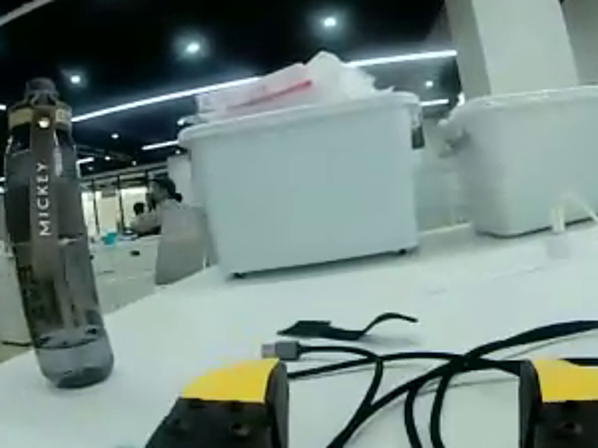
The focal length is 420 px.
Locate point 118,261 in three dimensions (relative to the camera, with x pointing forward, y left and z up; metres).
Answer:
(2.584, 1.194, -0.276)

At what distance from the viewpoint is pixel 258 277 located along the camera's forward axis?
0.757 meters

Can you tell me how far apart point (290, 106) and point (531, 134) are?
426 millimetres

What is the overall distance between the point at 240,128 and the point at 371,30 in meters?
4.336

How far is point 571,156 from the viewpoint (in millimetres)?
608

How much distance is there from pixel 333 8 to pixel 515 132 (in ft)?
12.748

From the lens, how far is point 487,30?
2542 mm

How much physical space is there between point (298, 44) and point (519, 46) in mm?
2794

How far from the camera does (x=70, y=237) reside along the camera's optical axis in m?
0.303

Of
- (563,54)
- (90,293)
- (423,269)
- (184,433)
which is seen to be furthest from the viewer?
(563,54)

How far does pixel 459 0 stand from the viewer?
285.1 cm

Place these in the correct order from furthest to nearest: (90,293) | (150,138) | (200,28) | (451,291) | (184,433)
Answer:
(150,138)
(200,28)
(451,291)
(90,293)
(184,433)

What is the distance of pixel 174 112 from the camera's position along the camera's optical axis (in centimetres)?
562.4

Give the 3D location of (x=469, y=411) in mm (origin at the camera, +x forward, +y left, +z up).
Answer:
(187, -80, -99)

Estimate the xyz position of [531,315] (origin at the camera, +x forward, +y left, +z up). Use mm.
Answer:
(291, -177, -78)

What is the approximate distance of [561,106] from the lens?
59.0 centimetres

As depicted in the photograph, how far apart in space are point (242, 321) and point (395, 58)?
16.500 feet

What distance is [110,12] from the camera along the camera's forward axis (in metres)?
3.504

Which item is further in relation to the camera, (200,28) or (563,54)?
(200,28)

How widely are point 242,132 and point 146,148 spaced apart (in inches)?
227.24

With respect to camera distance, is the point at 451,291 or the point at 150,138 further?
the point at 150,138

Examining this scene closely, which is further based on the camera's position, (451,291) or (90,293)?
(451,291)

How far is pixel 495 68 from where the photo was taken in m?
2.545
